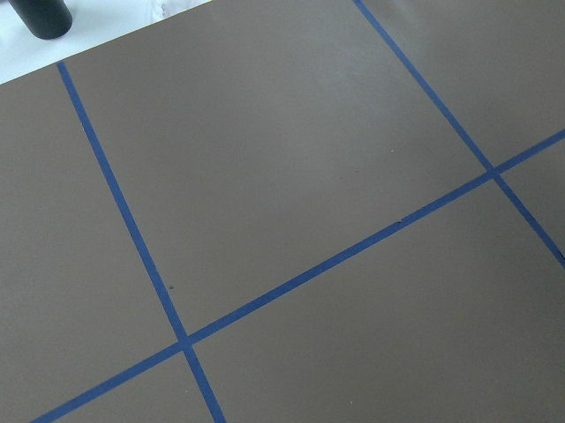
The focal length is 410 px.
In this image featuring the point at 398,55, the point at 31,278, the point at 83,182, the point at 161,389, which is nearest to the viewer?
the point at 161,389

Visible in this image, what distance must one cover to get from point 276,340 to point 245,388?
55mm

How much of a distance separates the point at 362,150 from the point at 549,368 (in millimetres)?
310

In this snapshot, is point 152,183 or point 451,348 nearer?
point 451,348

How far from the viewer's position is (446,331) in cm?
43.4

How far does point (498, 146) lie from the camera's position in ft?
1.669

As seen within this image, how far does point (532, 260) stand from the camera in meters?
0.461

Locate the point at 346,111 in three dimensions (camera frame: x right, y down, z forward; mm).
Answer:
(81, -130, 521)

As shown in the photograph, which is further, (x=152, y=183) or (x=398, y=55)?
(x=398, y=55)

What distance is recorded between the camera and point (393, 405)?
0.409 metres

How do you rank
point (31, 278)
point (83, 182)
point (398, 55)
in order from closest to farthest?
point (31, 278)
point (83, 182)
point (398, 55)

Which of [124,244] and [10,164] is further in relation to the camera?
[10,164]

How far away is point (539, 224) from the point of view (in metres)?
0.476

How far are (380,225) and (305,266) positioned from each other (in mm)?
100

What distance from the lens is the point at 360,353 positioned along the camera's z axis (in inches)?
16.73

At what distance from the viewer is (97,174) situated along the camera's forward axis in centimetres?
48.6

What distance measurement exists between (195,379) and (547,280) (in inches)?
15.58

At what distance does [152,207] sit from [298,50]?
0.933 ft

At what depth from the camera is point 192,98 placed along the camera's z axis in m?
0.523

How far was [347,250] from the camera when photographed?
46.1 cm

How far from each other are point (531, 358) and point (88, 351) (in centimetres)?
46.0

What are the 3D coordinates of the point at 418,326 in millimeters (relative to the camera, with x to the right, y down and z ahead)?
(145, 120, 435)

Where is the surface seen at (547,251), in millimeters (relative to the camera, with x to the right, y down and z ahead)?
(302, 44, 465)
